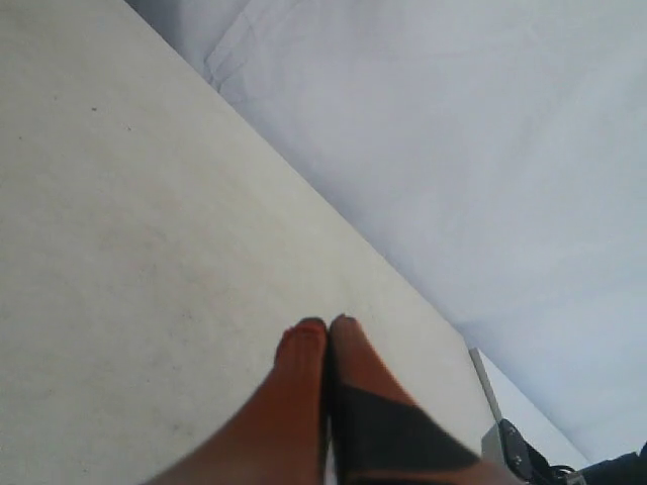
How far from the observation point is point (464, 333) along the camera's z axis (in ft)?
3.385

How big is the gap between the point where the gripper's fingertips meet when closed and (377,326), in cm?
58.8

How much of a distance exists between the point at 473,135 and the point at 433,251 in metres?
0.230

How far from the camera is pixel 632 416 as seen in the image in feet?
4.035

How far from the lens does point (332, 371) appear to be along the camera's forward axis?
9.8 cm

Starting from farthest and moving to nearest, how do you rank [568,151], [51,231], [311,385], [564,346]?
[564,346], [568,151], [51,231], [311,385]

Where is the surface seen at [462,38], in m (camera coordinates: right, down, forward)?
(0.194, -0.250, 0.692)

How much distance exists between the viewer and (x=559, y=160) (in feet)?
2.661

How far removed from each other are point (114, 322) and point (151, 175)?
0.530 ft

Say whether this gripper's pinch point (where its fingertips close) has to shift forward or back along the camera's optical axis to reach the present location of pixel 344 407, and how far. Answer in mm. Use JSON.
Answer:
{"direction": "back", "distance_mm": 37}

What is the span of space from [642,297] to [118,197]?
99.7cm

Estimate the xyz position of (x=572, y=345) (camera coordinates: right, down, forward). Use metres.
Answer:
(0.528, 0.264, 1.057)

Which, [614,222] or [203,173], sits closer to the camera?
[203,173]

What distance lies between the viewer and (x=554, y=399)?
117.2 cm

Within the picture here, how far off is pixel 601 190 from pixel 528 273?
19.7 cm

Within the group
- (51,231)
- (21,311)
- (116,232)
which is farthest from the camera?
(116,232)

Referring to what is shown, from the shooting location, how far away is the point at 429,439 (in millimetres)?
69

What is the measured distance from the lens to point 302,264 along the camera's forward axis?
609 millimetres

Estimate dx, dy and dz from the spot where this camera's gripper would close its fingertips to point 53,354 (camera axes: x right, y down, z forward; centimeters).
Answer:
(-14.7, 4.1, 15.2)

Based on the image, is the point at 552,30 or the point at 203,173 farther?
the point at 552,30

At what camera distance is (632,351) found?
1.075m

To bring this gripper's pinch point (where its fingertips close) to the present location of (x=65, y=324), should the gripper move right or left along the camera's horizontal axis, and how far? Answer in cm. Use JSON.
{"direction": "left", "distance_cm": 14.8}

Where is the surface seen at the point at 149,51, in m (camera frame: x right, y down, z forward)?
(-0.197, -0.192, 0.572)

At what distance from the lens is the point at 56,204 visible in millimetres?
330

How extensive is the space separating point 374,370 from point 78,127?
14.75 inches

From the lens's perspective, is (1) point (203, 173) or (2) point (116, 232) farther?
(1) point (203, 173)

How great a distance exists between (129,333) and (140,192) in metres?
0.134
